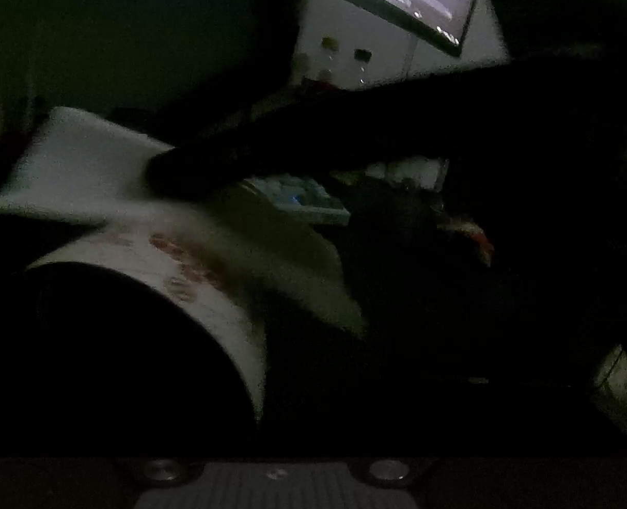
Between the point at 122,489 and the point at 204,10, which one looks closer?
the point at 122,489

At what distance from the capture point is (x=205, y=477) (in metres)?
0.061

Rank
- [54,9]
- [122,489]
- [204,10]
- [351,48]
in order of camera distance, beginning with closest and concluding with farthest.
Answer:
[122,489] → [54,9] → [204,10] → [351,48]

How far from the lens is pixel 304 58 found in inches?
24.92

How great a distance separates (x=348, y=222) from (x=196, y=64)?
0.365 metres

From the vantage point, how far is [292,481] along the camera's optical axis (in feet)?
0.204

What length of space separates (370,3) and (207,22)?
274mm

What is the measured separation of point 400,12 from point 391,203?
296mm

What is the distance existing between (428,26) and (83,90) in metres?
0.507

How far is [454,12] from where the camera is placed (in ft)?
1.504

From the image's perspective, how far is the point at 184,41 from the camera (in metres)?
0.512

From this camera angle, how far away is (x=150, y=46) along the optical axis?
1.601 ft

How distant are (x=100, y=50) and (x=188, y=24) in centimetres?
14.3

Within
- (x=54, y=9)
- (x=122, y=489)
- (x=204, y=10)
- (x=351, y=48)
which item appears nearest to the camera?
(x=122, y=489)

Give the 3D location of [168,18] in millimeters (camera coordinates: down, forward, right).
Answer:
(-366, 479, -212)

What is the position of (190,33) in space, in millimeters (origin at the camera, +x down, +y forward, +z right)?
(-350, 511, -183)

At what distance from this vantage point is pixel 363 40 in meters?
0.680

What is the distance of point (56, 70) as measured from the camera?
0.423 m

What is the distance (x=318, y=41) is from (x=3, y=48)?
53.6cm

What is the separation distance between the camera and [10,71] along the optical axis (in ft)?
1.241

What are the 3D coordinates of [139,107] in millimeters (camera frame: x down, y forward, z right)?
(-234, 529, -267)

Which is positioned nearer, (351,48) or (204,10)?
(204,10)
